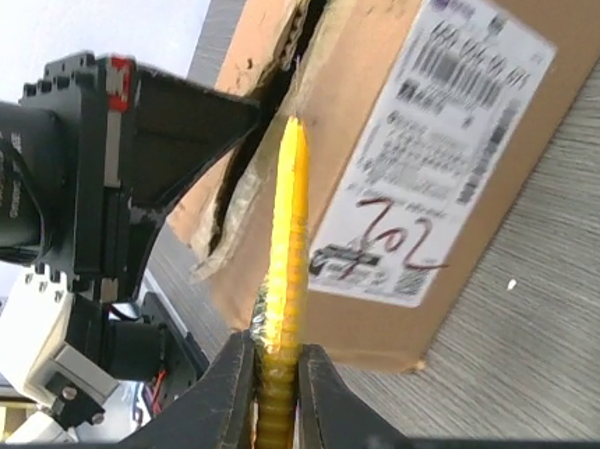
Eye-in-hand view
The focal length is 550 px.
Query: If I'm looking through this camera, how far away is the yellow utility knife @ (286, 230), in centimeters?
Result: Close to 13.3 cm.
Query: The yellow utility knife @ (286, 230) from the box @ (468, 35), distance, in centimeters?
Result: Around 12.5 cm.
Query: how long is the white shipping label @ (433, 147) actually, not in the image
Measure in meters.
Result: Somewhere around 0.127 m.
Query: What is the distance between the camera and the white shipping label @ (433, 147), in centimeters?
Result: 22.1 cm.
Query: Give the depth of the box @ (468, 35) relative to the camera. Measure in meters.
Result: Estimated at 0.202 m.
